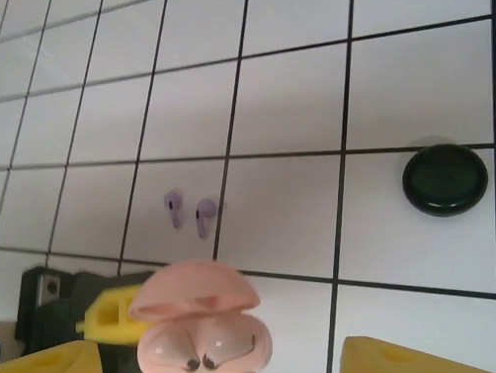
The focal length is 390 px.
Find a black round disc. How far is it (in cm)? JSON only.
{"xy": [445, 176], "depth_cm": 25.1}
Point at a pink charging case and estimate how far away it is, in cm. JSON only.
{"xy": [202, 338], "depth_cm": 13.3}
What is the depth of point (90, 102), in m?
0.45
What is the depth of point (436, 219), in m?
0.27
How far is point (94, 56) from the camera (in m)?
0.47
